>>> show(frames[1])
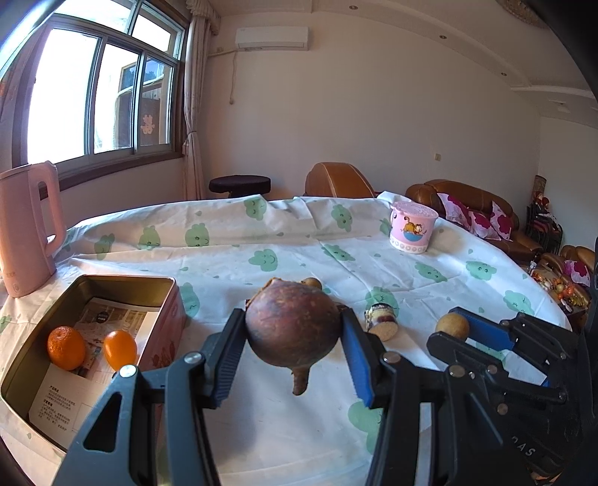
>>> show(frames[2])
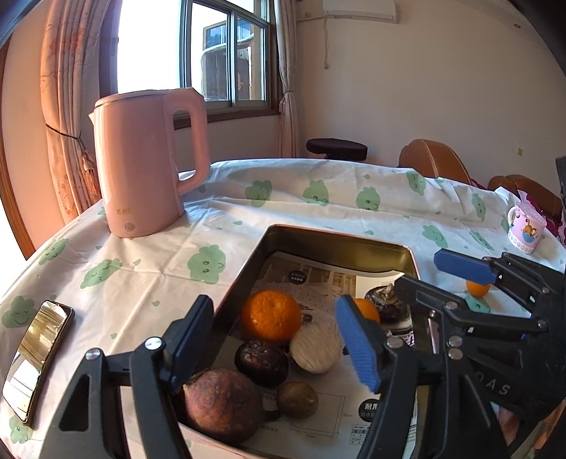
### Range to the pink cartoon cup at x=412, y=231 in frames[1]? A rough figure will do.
391 mm

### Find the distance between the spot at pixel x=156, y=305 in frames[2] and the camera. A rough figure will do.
182 mm

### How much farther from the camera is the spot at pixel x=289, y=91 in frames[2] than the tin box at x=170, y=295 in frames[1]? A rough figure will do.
1790 mm

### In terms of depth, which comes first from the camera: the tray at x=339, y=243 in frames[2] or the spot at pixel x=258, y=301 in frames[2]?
The spot at pixel x=258, y=301 in frames[2]

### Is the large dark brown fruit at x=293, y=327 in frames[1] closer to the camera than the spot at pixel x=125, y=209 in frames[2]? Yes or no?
Yes

